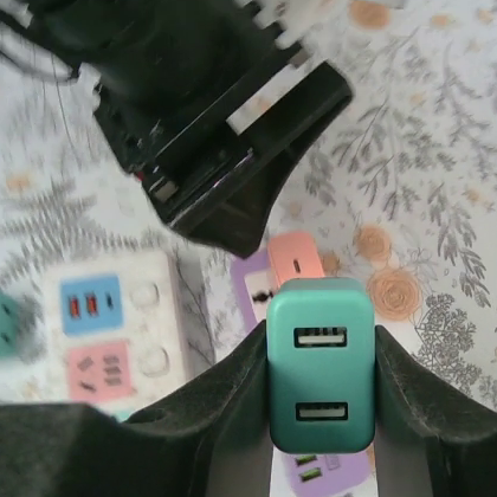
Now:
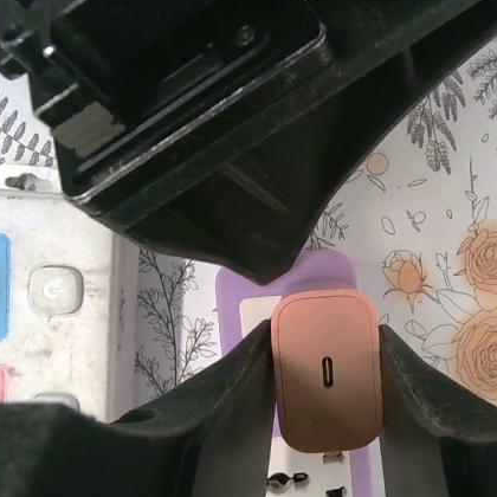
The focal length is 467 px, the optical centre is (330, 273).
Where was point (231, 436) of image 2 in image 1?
on the gripper
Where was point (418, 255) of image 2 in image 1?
[331, 250]
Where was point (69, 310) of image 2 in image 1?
[153, 303]
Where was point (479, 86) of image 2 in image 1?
[338, 160]
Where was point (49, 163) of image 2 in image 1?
[121, 248]
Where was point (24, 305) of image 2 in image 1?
[130, 306]
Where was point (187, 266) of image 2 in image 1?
[205, 284]
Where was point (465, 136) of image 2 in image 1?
[338, 184]
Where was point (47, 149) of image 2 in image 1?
[119, 241]
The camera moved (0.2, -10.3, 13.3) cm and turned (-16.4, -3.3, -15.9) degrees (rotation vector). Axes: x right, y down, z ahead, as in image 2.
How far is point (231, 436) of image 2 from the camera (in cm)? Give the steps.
Match in image 1: it moves with the camera, so can't triangulate
Depth ≈ 8.1 cm
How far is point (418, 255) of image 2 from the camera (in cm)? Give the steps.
Match in image 1: (331, 250)
Lens distortion: small
With the camera's turn undone = (331, 250) rotated by (16.4, 3.3, 15.9) degrees = (385, 117)
Parallax in y = 117 - 255 = -138 px
Pixels from centre = 117 - 273 = -156 px
Depth = (focal length × move down - pixels from centre × move ahead) / parallax = (467 × (-10.3) - (-156) × 13.3) / (-138) = (-4810.1 - (-2074.8)) / (-138) = -2735.3 / (-138) = 19.8 cm
